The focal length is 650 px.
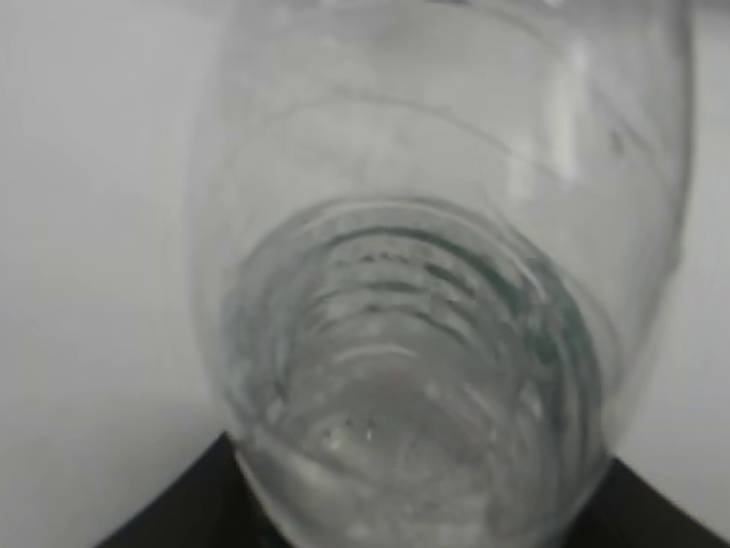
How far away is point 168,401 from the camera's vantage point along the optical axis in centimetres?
17.5

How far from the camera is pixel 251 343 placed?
0.621 feet

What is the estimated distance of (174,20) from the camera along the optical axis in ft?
1.02

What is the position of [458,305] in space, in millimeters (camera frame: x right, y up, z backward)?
(29, -10, -201)

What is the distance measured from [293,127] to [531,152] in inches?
4.09

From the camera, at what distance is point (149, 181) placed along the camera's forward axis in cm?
23.4

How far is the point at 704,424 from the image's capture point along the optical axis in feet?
0.58

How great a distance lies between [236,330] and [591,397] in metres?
0.11

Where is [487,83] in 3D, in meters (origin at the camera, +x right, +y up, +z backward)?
(0.059, 0.093, -0.314)

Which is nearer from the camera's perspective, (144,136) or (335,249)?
(335,249)

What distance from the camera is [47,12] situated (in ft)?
1.02

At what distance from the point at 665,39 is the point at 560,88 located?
2.56 inches

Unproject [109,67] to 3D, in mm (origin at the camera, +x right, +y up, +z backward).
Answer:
(-108, 88, -282)

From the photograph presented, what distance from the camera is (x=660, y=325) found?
0.21m

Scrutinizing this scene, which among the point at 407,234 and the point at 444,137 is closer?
the point at 407,234

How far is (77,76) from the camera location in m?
0.28

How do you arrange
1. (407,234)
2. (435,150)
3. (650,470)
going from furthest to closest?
(435,150)
(407,234)
(650,470)

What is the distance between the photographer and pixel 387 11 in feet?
1.14

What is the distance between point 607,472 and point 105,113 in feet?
0.77

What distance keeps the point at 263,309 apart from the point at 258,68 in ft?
0.48

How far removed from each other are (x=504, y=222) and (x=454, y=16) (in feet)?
0.52

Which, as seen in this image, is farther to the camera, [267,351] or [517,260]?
[517,260]

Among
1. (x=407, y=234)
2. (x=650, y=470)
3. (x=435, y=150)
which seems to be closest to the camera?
(x=650, y=470)
